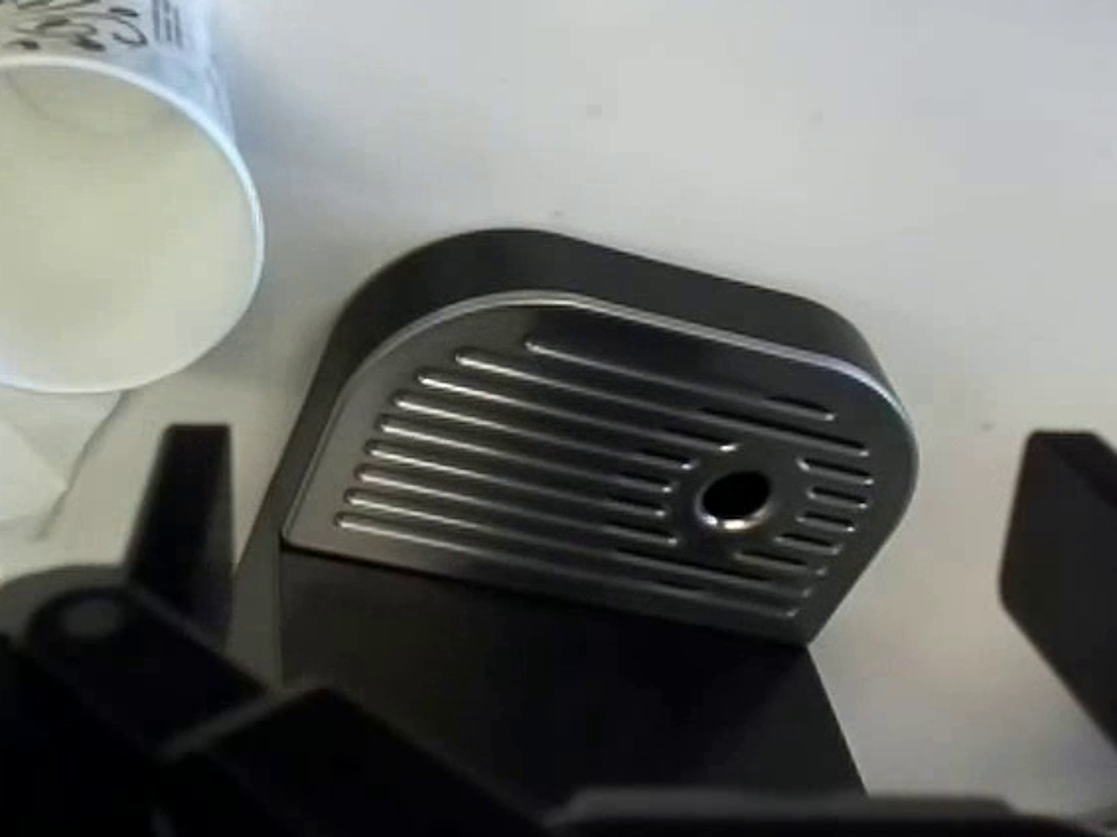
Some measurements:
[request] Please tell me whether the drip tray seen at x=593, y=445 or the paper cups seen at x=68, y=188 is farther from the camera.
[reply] drip tray
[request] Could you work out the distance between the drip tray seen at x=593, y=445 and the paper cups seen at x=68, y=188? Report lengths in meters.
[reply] 0.188
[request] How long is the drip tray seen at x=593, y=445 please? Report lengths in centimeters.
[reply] 20.1
